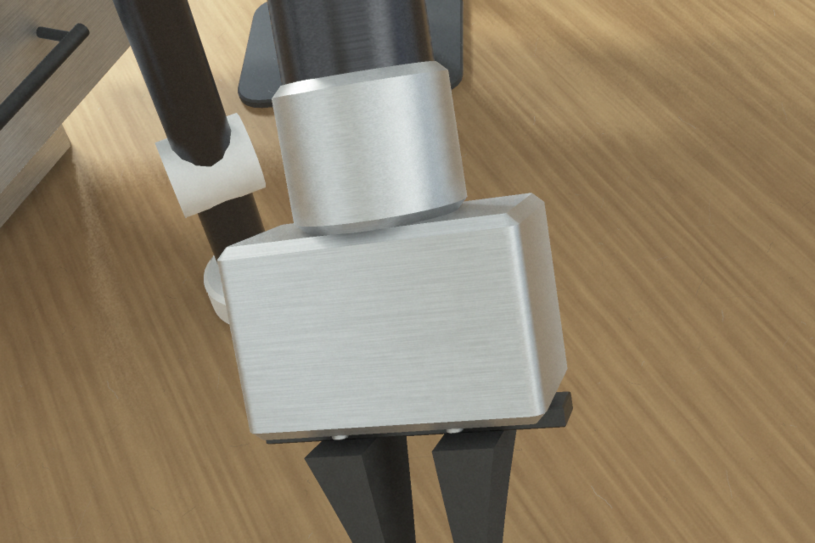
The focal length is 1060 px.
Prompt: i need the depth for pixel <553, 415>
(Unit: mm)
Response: about 294 mm

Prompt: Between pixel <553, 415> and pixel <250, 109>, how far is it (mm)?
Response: about 777 mm

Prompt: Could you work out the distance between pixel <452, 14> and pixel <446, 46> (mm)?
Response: about 51 mm

